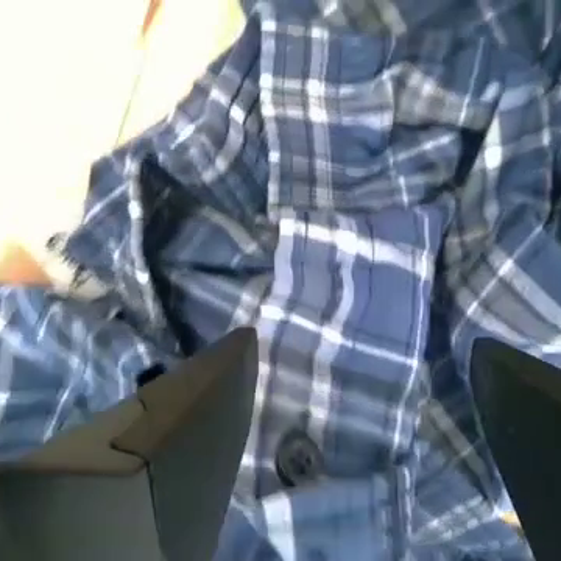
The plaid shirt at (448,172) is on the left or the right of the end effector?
right
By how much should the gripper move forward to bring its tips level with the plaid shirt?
approximately 9.5 centimeters
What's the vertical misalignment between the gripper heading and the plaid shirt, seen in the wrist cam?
up: 2.8 centimeters
